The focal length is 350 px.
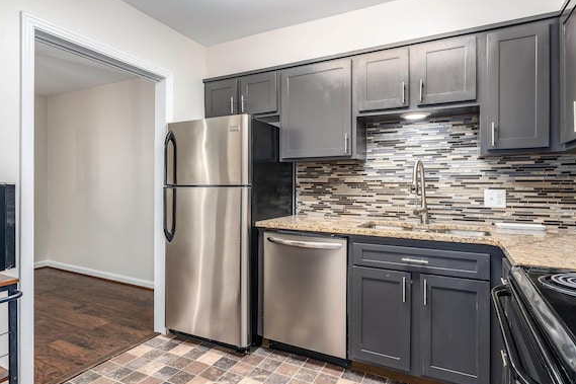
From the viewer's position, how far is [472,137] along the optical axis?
2472 mm

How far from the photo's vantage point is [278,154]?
2.82 meters

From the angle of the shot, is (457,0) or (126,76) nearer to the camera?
(457,0)

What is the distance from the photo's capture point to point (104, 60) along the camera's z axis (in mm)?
2448

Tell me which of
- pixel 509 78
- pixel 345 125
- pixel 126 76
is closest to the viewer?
pixel 509 78

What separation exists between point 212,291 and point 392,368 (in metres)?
1.32

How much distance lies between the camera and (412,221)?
2.63 m

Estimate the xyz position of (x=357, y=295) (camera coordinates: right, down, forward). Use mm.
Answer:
(441, 653, 2202)

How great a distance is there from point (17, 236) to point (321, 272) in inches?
70.0

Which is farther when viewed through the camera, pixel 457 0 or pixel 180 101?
pixel 180 101

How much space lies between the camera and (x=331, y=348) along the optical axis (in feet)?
7.47

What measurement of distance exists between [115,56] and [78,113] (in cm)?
284

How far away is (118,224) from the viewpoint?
4358mm

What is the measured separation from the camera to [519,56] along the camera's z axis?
209 centimetres

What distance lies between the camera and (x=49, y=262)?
5.06 m

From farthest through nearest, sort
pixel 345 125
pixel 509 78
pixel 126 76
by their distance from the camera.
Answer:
1. pixel 126 76
2. pixel 345 125
3. pixel 509 78

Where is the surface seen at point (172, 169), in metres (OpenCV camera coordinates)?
(-0.91, -0.18, 2.72)

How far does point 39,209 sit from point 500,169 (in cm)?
573

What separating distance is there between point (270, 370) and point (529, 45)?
2553mm

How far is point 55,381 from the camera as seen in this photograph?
210 centimetres

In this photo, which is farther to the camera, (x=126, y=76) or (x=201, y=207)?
(x=126, y=76)

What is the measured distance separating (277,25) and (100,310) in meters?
3.12

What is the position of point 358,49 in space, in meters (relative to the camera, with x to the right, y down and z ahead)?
(0.54, -1.10, 2.69)
